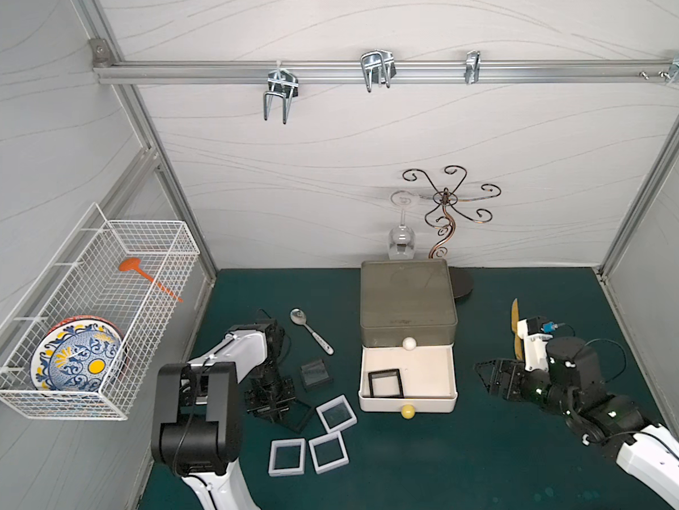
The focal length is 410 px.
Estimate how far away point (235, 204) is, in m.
1.091
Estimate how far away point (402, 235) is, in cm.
97.1
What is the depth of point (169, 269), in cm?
72.0
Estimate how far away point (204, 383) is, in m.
0.551
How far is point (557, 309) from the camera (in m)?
1.153
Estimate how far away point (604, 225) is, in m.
1.156
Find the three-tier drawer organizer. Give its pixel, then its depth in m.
(409, 323), 0.853 m
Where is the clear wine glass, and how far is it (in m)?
(401, 238), 0.971 m
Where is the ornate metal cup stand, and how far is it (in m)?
(439, 217), 0.872 m
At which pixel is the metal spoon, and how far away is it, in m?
(296, 315), 1.110 m
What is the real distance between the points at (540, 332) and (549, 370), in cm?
9.7
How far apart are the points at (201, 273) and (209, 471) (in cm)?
83.7
